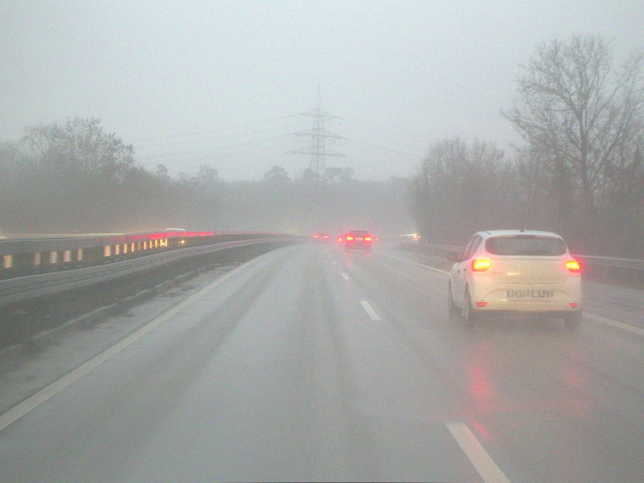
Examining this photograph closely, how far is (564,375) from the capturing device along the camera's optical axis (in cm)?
1927

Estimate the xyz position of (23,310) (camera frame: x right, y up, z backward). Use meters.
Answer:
(-4.14, -0.96, -19.14)

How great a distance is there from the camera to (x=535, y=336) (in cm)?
1927

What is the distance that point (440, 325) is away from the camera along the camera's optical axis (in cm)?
1935

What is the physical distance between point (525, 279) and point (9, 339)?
24.4ft

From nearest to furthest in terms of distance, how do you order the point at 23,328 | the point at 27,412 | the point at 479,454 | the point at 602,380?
the point at 479,454 < the point at 27,412 < the point at 23,328 < the point at 602,380

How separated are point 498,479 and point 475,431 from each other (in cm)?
173

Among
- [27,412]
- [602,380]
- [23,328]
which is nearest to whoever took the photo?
[27,412]

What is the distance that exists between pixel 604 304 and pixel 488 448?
10269mm

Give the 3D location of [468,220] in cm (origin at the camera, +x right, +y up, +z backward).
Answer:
(207, 29, -1946)

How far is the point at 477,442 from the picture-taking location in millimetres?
9692

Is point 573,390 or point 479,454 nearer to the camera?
point 479,454

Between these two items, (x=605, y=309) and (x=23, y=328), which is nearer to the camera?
(x=23, y=328)

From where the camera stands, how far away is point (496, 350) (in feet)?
63.3

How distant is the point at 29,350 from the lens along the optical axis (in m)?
15.7

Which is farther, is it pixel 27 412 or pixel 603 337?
pixel 603 337

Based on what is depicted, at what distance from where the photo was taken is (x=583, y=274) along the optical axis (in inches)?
762

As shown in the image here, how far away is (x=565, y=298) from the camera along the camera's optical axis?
1927 cm

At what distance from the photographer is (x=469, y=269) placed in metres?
19.6

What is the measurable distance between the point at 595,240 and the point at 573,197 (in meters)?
0.67

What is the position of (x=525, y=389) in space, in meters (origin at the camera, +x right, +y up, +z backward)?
(2.84, -2.05, -19.22)

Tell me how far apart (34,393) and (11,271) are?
614cm

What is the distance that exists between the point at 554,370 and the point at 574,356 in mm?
349
